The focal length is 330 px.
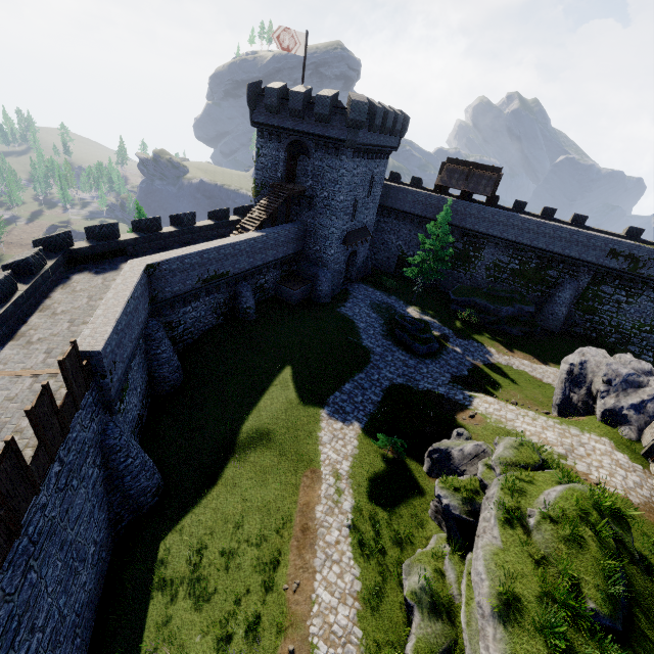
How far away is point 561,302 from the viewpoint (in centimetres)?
3450

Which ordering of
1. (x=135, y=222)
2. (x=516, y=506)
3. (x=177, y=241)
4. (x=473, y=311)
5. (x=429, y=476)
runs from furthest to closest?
(x=473, y=311) > (x=177, y=241) > (x=135, y=222) > (x=429, y=476) > (x=516, y=506)

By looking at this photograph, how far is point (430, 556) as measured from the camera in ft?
43.8

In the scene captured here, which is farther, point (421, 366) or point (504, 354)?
point (504, 354)

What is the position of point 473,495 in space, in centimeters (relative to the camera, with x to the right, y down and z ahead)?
(606, 695, 1352)

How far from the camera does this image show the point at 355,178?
29562 millimetres

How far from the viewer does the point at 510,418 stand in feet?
59.5

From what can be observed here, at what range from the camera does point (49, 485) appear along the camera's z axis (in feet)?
30.9

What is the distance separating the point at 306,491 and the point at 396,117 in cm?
3166

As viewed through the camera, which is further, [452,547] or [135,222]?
[135,222]

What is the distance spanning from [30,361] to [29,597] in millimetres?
7746

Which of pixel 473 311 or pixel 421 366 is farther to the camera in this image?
pixel 473 311

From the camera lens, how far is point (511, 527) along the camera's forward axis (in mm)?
10922

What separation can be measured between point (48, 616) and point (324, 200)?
29247mm

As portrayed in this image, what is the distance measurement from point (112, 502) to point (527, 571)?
15.9m

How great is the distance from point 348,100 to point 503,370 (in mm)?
24743

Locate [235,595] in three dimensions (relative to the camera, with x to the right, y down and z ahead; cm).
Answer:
(-352, 1032, 1258)

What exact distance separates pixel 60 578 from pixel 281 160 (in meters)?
30.6

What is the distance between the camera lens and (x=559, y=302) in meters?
34.6

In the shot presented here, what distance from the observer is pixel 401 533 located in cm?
1455

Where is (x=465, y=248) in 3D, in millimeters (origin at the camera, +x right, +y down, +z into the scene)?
(16196, -9144, 38250)

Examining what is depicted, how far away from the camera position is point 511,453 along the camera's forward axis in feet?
46.6

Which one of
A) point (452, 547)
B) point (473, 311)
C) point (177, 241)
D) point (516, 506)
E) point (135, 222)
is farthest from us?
point (473, 311)
